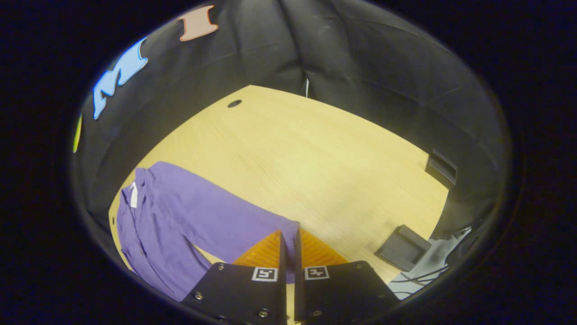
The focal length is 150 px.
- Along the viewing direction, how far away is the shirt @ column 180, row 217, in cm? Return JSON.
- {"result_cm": 17.8}
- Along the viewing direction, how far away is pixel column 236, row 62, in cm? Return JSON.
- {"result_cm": 40.0}
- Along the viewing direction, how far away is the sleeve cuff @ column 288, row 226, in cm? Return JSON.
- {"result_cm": 15.1}
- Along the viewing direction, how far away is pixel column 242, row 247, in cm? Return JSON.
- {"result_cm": 14.1}
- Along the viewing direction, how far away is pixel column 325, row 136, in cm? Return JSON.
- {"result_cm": 23.1}
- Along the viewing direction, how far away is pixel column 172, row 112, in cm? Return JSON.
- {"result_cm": 37.8}
